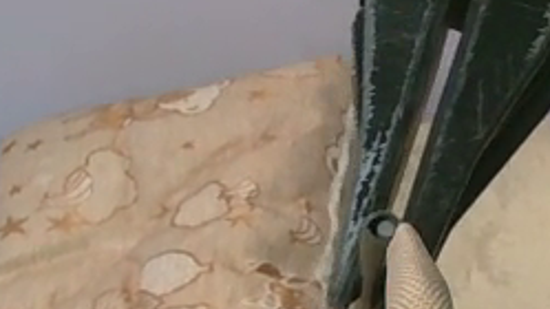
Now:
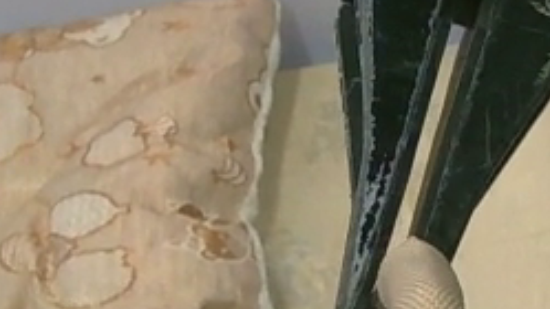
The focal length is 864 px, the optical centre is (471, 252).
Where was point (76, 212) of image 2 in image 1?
[163, 271]
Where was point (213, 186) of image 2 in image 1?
[290, 246]
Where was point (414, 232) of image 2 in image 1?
moved
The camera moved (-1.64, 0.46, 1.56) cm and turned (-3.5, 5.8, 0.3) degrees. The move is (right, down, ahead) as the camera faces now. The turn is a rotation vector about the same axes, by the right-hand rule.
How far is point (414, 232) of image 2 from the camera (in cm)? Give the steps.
Match in image 1: it moved, so can't triangulate
Estimated depth ≈ 16.0 cm
